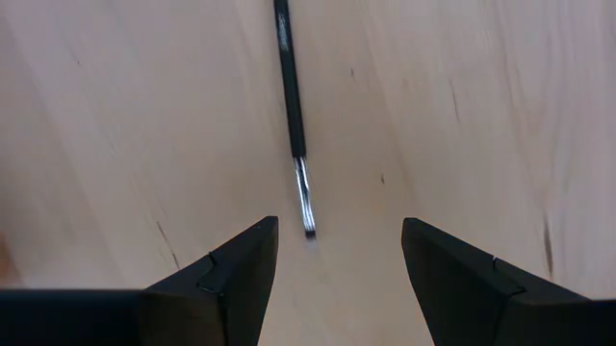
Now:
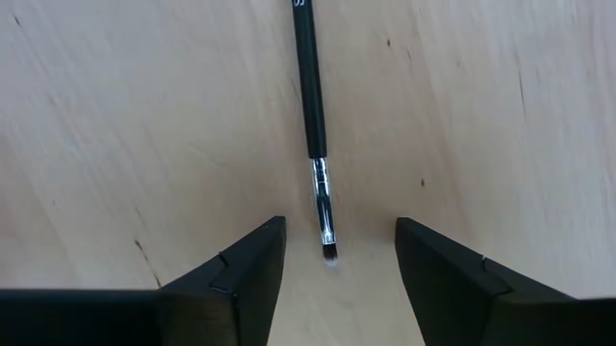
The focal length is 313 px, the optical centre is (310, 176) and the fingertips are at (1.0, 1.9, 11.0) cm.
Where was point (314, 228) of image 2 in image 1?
[297, 213]
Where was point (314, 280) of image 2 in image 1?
[299, 260]
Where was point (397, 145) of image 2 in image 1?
[361, 148]
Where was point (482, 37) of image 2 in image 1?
[423, 65]
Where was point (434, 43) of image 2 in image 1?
[386, 71]
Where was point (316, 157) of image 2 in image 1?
[297, 156]
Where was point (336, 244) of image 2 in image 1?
[315, 230]
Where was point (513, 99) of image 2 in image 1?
[449, 112]
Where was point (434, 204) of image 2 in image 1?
[392, 195]
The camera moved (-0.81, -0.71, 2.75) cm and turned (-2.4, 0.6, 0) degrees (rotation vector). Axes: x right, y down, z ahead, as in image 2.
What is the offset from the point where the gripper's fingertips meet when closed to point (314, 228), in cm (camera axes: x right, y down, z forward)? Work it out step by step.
In image 1: (297, 213)
Lens distortion: small
With the camera's turn undone = (297, 213) rotated by (2.4, -0.6, 0) degrees = (294, 200)
Shift in y = 200 - 228 = -28 px
Pixels from centre = 200 - 176 = 24 px
Depth = (focal length · move down - pixels from centre · move ahead) / shift = (313 · (-0.71) - 24 · 2.75) / (-28) = (-222.23 - 66) / (-28) = -288.23 / (-28) = 10.3 cm
Right of the camera = (x - centre x) · depth / focal length = (314 - 310) · 10.3 / 313 = 0.1 cm
Down from the camera = (y - centre y) · depth / focal length = (228 - 176) · 10.3 / 313 = 1.7 cm
Offset = (right, down, depth) - fingertips = (0.1, 1.7, 10.3) - (1.0, 1.9, 11.0) = (-0.9, -0.2, -0.7) cm
Between the fingers? yes
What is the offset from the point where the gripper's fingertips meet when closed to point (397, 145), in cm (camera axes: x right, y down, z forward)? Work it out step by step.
In image 1: (361, 148)
Lens distortion: small
With the camera's turn undone = (361, 148) rotated by (2.4, -0.6, 0) degrees = (358, 135)
Shift in x = 358 - 397 = -39 px
Pixels from centre = 358 - 310 = 48 px
Depth = (focal length · move right - pixels from centre · move ahead) / shift = (313 · (-0.81) - 48 · 2.75) / (-39) = (-253.53 - 132) / (-39) = -385.53 / (-39) = 9.9 cm
Right of the camera = (x - centre x) · depth / focal length = (397 - 310) · 9.9 / 313 = 2.8 cm
Down from the camera = (y - centre y) · depth / focal length = (145 - 176) · 9.9 / 313 = -1.0 cm
Offset = (right, down, depth) - fingertips = (2.8, -1.0, 9.9) - (1.0, 1.9, 11.0) = (1.8, -2.9, -1.1) cm
Between the fingers? no
